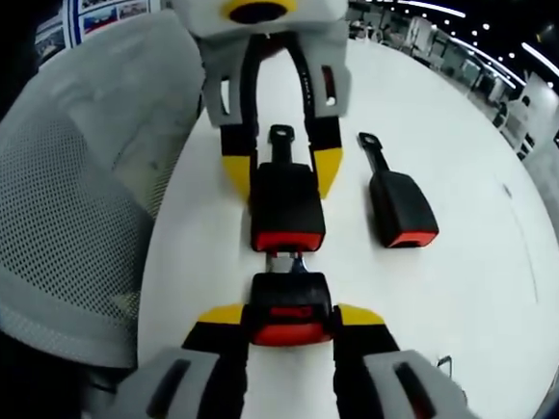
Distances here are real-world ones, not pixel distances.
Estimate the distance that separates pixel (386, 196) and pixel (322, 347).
13.0 cm
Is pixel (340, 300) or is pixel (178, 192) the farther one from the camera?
Pixel (178, 192)
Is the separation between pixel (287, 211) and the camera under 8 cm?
No
